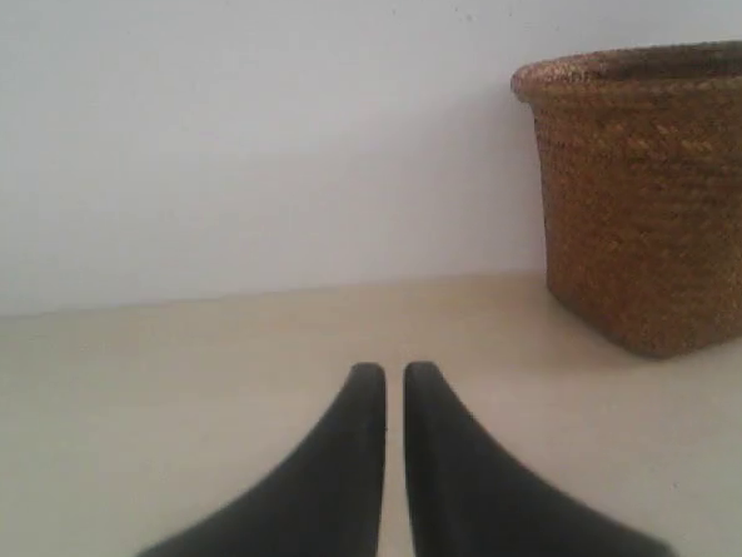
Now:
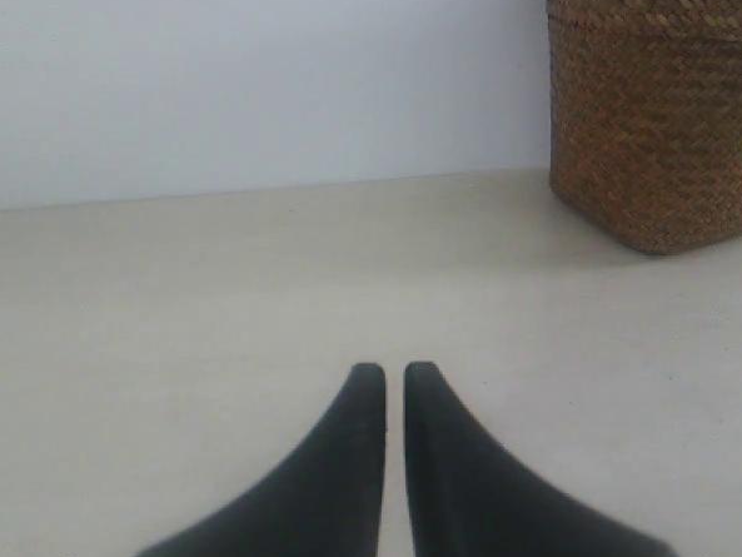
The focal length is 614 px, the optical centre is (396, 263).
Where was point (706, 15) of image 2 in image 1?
[682, 140]
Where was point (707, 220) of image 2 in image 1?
[701, 325]
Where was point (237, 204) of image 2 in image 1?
[242, 310]
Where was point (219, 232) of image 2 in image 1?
[225, 339]
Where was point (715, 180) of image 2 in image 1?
[705, 287]
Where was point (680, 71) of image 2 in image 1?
[662, 189]
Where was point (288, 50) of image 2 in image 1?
[295, 166]
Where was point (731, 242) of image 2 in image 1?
[727, 344]
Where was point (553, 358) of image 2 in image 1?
[560, 469]
